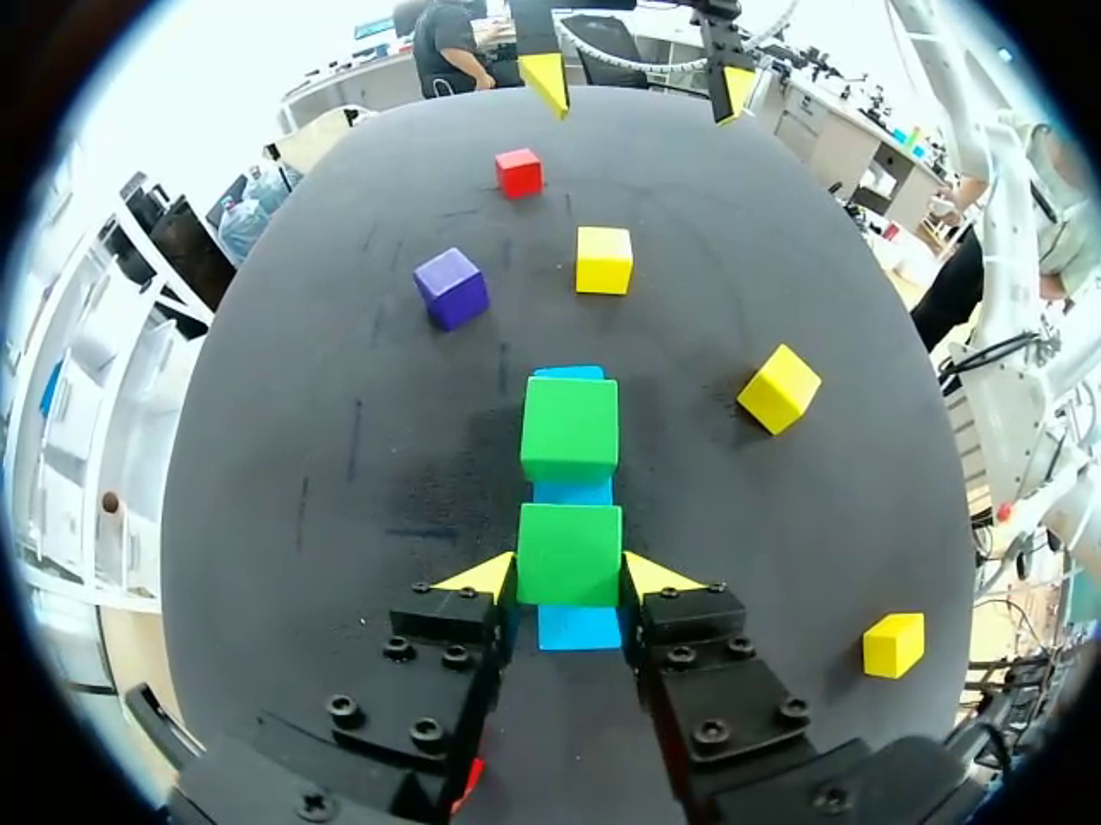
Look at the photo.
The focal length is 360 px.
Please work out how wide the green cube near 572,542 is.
About 2.9 centimeters across.
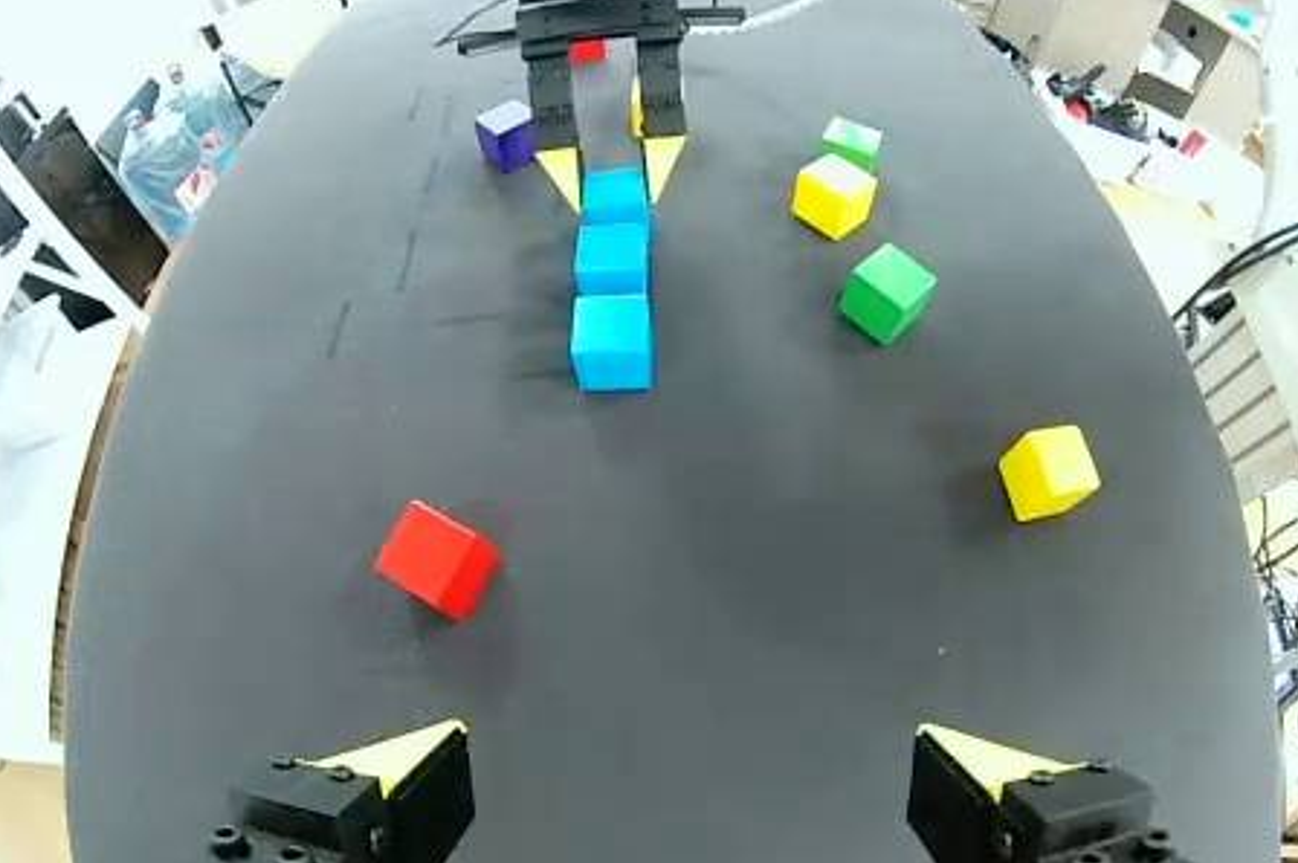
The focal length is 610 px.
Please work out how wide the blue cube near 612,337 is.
About 3.1 centimeters across.
